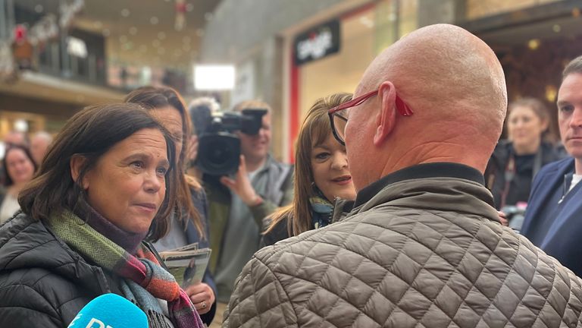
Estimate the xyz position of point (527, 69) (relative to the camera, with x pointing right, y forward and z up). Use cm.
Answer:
(316, 661, 126)

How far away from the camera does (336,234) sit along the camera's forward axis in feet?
2.65

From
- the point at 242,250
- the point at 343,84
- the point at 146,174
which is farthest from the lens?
the point at 343,84

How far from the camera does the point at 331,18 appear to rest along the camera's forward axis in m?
8.49

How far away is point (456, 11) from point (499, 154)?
2.97m

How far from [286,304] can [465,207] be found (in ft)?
1.13

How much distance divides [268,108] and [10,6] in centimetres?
1450

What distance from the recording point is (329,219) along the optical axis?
1638 millimetres

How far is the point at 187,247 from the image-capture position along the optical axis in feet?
5.25

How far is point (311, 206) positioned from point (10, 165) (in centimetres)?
302

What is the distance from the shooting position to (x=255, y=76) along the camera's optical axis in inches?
457

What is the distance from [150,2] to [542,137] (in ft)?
47.0

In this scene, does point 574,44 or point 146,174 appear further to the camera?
point 574,44

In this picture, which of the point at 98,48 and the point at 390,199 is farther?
the point at 98,48

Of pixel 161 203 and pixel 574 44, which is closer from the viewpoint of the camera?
pixel 161 203

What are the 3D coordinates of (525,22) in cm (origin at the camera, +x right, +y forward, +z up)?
(247, 520, 149)

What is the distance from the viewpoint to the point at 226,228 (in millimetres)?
2510

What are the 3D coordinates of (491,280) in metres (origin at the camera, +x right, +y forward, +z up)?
(0.32, 0.78, -0.18)

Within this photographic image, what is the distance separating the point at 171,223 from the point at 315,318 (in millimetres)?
1215

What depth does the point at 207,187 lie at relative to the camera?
249 cm

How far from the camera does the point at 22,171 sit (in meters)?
3.77

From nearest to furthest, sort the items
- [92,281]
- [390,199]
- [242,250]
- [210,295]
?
[390,199] < [92,281] < [210,295] < [242,250]

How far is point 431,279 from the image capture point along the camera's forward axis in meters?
0.75
